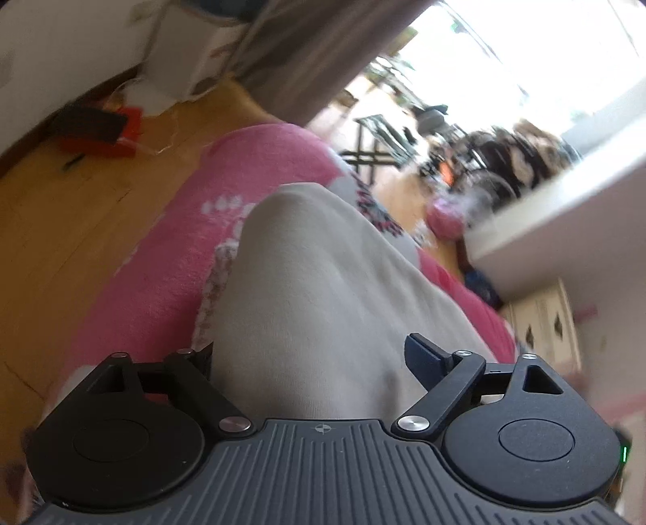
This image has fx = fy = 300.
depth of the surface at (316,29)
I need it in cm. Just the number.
87.8

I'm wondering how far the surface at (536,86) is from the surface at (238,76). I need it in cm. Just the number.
290.4

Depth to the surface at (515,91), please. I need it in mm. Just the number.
2205

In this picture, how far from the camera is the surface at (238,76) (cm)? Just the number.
107.0

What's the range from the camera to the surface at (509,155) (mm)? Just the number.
1562

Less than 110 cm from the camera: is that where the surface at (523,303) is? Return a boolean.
false

